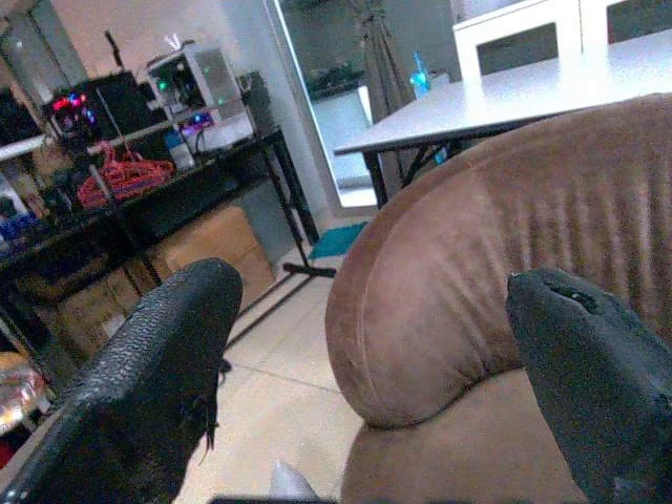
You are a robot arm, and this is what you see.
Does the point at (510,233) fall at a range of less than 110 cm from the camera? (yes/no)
yes

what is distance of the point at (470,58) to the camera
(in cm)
138.3 cm

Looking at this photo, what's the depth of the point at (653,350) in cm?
6.5 cm

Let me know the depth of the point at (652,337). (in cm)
6.7 cm

